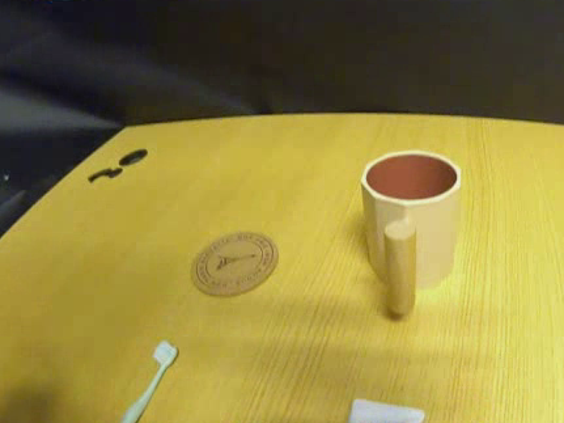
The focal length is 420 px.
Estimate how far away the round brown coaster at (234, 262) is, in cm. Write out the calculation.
Real size ~ 9.6 cm
Edge pixels: (193, 279), (277, 248)
Size in pixels = sqrt((277 - 193)**2 + (279 - 248)**2) = 90 px
Depth = focal length * real size / size in pixels = 420 * 9.6 / 90 = 44.8 cm
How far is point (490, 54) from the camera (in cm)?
49.2
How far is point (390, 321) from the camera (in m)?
0.347
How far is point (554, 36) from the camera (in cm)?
43.7
